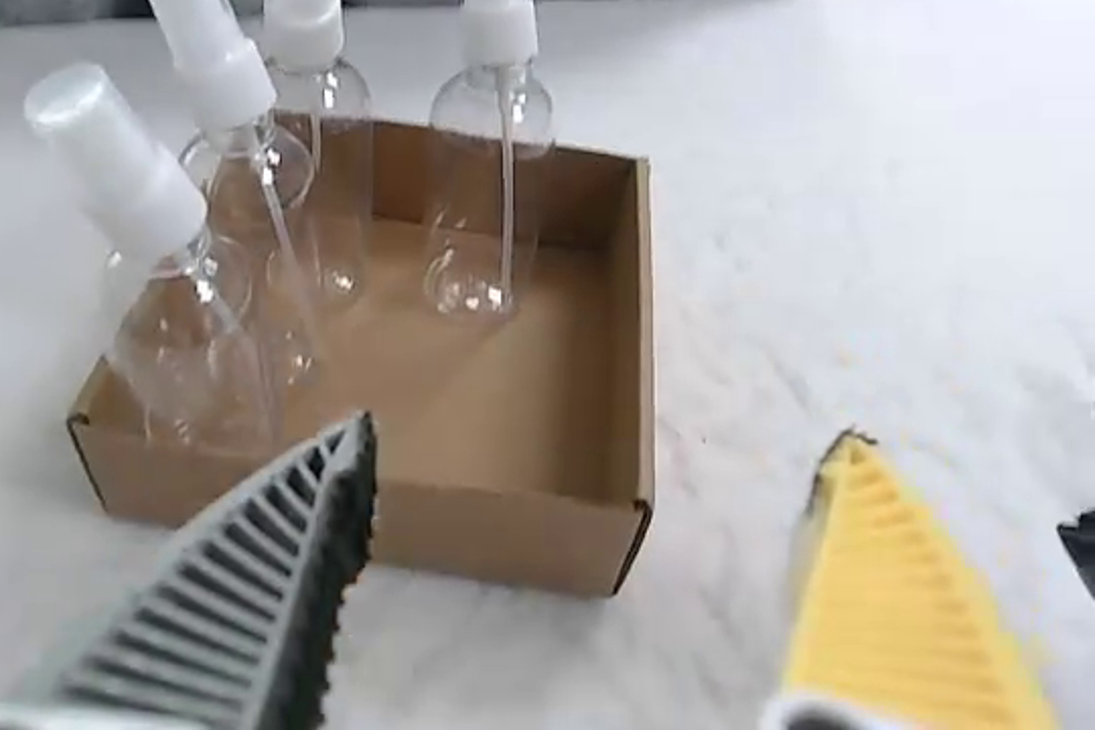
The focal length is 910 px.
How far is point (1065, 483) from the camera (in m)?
0.30
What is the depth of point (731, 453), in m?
0.31
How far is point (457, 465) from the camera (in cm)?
31.1
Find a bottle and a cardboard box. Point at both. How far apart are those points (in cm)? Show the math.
Bottle: pixel (493, 112), depth ≈ 29.9 cm
Cardboard box: pixel (516, 426), depth ≈ 32.3 cm
Offset in the image plane ≈ 10.8 cm
Depth offset = 32.3 − 29.9 = 2.4 cm
Total distance = √(offset in the image plane² + depth offset²) = √(10.8² + 2.4²) = 11.1 cm
